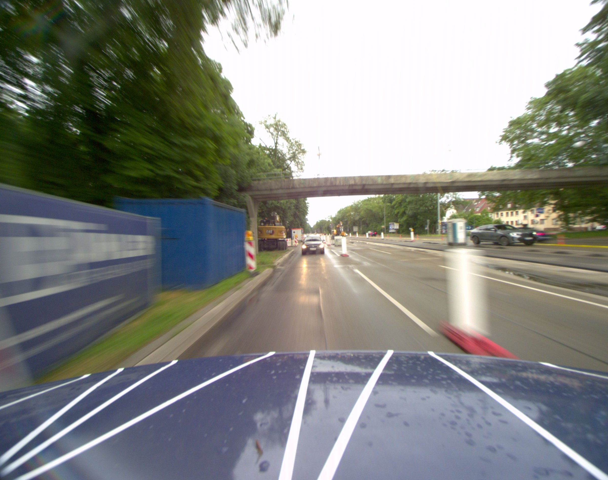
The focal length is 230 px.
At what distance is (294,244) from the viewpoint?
30.2 metres

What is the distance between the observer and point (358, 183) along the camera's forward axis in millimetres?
16933

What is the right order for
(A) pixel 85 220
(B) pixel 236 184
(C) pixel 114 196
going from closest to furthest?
(A) pixel 85 220, (C) pixel 114 196, (B) pixel 236 184

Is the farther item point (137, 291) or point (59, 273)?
point (137, 291)

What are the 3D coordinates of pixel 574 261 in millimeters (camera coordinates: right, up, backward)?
(11274, -887, -9092)

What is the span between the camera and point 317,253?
17.3m

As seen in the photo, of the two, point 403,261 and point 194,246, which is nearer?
point 194,246

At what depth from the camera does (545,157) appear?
2406 cm

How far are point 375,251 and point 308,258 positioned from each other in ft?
19.1

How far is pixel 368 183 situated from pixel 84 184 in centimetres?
1553

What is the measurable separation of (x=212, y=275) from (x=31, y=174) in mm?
5954

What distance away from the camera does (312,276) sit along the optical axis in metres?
9.06

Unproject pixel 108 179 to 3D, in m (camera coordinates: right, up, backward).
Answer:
(-7.43, 2.34, -9.08)

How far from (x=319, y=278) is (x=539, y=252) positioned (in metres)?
12.6

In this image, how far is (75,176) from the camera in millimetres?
7759

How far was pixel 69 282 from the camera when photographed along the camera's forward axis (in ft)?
8.99

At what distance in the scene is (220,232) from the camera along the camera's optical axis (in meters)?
6.63

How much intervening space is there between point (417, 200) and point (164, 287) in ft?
193

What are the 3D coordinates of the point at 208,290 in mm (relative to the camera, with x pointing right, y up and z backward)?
(-2395, -1279, -5964)

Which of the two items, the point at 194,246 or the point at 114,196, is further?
the point at 114,196

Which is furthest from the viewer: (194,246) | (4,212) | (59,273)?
(194,246)

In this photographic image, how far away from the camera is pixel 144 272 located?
4670 millimetres

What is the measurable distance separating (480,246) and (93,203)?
72.8 ft
